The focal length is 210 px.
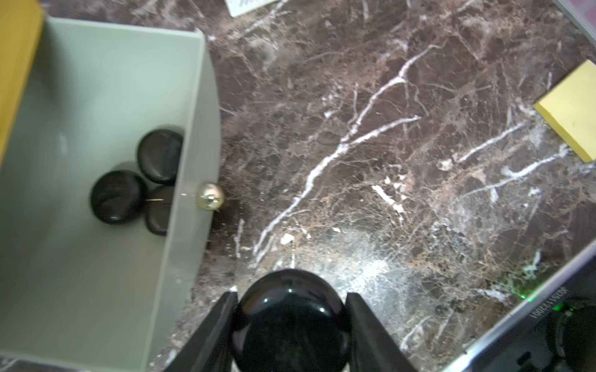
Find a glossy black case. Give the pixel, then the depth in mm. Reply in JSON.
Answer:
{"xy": [292, 332], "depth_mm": 73}

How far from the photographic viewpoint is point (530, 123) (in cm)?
22.9

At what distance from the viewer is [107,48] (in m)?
0.159

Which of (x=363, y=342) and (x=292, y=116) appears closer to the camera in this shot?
(x=363, y=342)

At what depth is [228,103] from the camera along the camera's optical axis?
0.240m

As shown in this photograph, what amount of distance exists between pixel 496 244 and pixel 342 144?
0.609 feet

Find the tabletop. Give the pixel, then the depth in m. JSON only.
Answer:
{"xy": [386, 167], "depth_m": 0.227}

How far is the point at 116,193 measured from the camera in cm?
19.1

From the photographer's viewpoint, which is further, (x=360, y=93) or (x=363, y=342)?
(x=360, y=93)

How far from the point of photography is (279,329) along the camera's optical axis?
0.073 meters

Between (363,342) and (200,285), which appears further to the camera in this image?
(200,285)

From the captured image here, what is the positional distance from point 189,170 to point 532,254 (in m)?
0.333

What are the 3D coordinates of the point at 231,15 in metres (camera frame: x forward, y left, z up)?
(0.253, 0.072, 0.193)

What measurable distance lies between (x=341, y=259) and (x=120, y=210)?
8.46 inches

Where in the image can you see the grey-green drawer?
(193,81)

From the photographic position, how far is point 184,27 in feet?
0.829

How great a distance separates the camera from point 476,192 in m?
0.221

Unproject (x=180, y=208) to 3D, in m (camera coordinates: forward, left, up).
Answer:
(0.141, 0.075, -0.015)

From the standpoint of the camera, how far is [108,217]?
0.188 metres

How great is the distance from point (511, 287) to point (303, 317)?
0.262m
